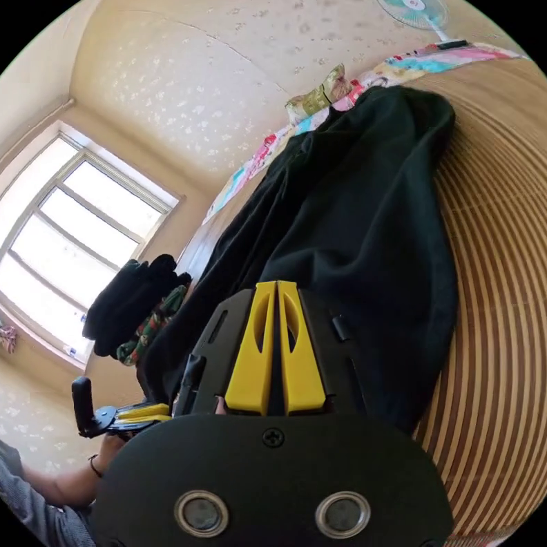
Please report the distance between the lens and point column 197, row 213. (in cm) I'd say 169.0 cm.
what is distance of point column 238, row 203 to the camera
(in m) Roughly 0.672 m from the viewpoint.
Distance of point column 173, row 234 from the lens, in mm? 1518 mm.
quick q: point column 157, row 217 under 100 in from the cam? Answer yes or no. yes
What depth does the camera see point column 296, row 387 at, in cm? The depth is 6.0 cm.
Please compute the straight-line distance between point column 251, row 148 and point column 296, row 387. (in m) It's about 1.595 m.
